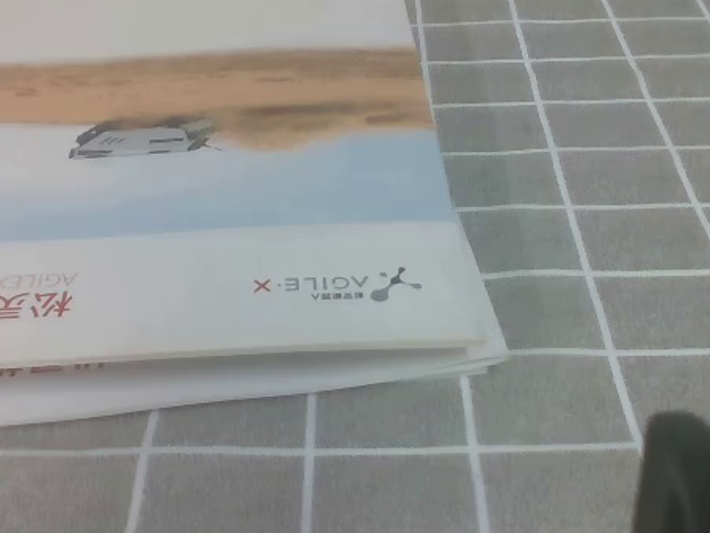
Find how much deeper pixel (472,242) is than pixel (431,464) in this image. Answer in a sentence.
The camera's distance to pixel (472,242) is greater than its distance to pixel (431,464) by 0.077 m.
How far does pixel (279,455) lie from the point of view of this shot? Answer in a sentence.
The range from the camera to pixel (279,455) is 0.274 m.
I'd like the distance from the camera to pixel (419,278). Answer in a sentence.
In camera coordinates, pixel (419,278) has a depth of 0.302 m.
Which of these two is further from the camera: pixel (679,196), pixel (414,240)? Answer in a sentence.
Of pixel (679,196) and pixel (414,240), the one sitting further away is pixel (679,196).
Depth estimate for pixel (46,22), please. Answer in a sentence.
Along the camera's viewing axis, pixel (46,22) is 0.446 m out.
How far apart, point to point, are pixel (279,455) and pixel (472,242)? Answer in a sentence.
The 3D distance between pixel (279,455) and pixel (472,242) comes to 0.117 m.
